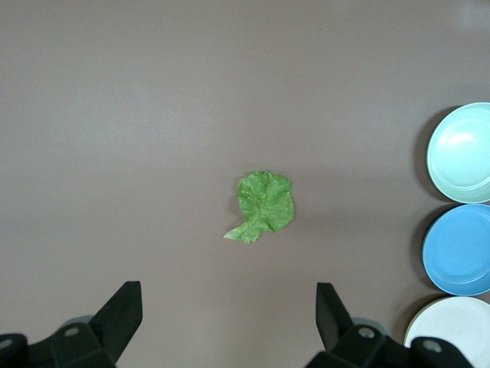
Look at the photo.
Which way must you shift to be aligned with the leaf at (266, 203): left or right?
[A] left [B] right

[B]

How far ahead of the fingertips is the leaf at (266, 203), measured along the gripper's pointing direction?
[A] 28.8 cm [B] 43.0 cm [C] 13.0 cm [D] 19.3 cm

[B]

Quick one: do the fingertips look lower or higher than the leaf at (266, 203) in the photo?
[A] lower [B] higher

[A]

